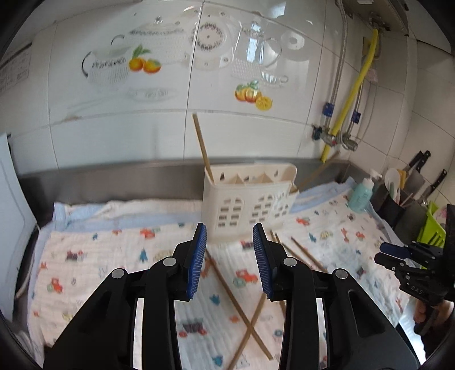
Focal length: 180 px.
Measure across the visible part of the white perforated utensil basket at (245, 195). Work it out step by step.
Physical span ≈ 15.1 cm
Edge pixels: (248, 164), (251, 237)
Span in the image = √((251 − 248)² + (237 − 164)²) = 73 px
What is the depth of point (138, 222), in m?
0.34
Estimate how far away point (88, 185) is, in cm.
30.3
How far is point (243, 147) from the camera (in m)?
0.43
